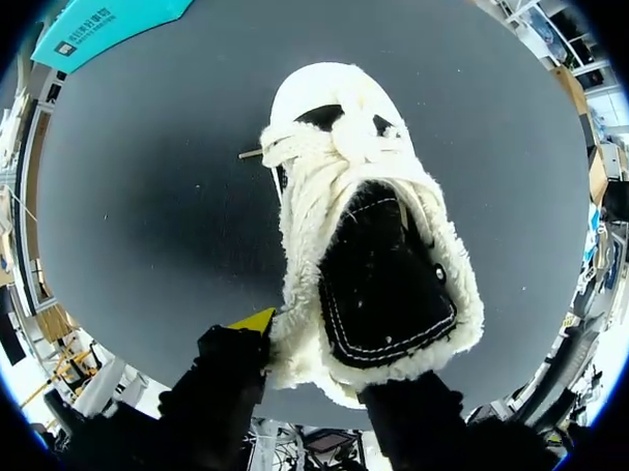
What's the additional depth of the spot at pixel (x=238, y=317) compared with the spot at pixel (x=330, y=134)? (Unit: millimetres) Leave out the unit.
91
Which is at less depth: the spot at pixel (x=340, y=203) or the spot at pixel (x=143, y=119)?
spot at pixel (x=340, y=203)
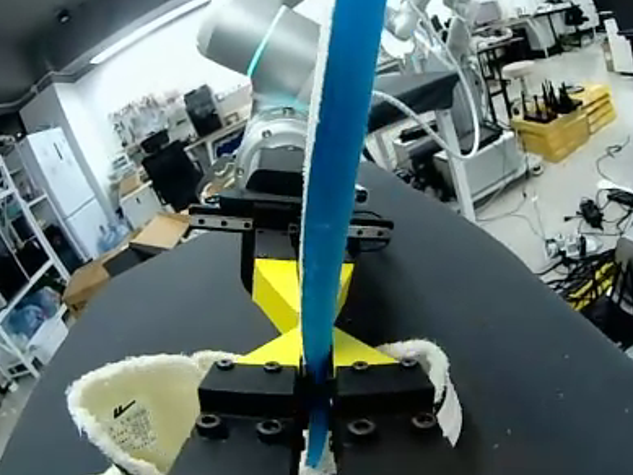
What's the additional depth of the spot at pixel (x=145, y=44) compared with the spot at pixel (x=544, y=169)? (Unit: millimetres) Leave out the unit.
2144
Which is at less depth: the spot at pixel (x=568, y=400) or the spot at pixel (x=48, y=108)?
spot at pixel (x=568, y=400)
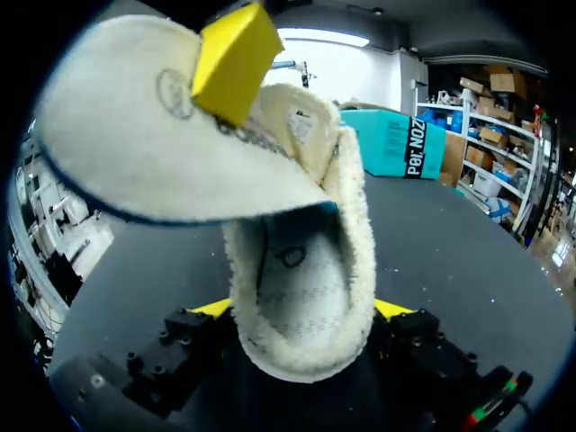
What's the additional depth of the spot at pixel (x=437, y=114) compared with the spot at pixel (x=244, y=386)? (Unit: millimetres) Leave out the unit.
2043
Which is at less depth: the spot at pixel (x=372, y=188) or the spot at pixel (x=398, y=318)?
spot at pixel (x=398, y=318)
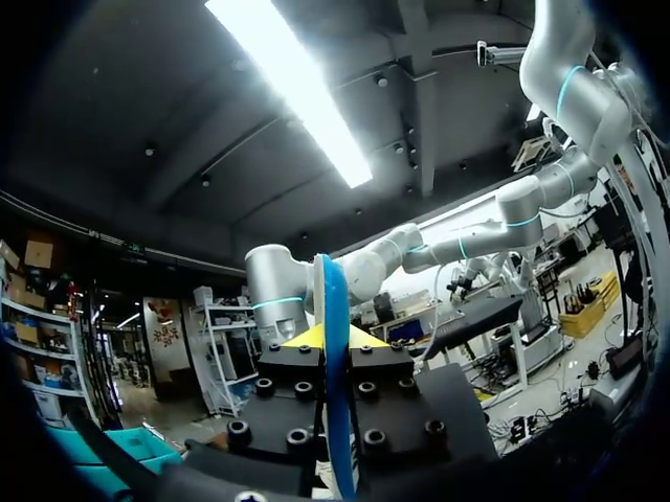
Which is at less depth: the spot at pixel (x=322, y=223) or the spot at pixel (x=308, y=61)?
spot at pixel (x=308, y=61)
